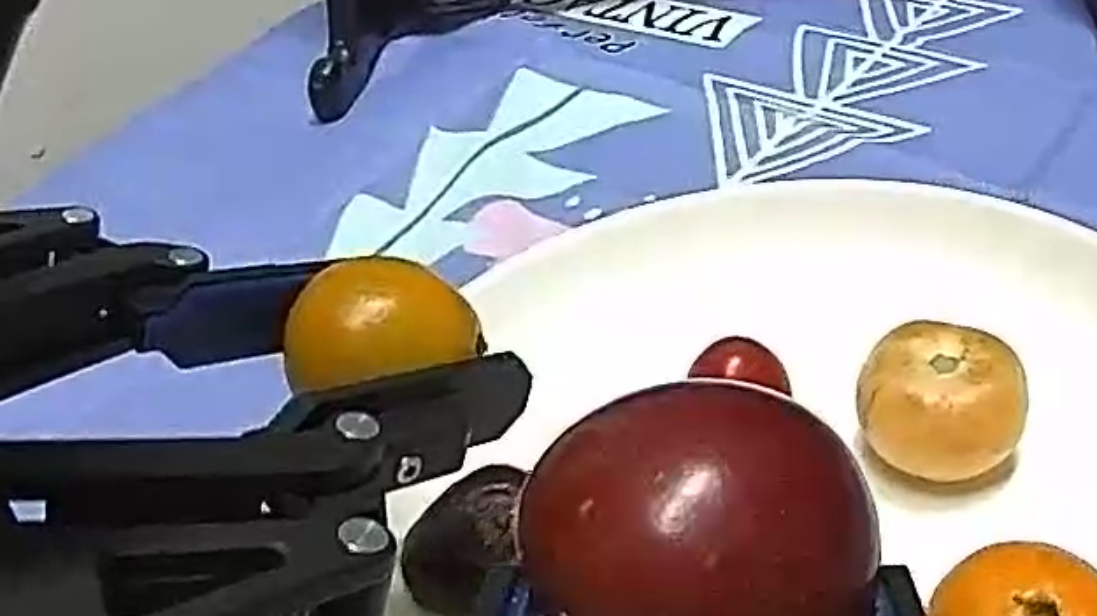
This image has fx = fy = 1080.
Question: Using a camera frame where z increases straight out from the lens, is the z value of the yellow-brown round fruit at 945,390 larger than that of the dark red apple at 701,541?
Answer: yes

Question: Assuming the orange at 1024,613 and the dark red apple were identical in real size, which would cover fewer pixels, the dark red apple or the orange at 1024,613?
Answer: the orange

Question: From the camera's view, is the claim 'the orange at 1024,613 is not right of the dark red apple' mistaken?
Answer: yes

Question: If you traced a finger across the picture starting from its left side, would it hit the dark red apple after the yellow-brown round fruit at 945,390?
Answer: no

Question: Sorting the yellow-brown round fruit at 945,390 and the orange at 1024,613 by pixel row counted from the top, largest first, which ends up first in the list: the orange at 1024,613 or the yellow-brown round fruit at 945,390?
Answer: the orange

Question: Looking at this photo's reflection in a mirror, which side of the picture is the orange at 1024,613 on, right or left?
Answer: left

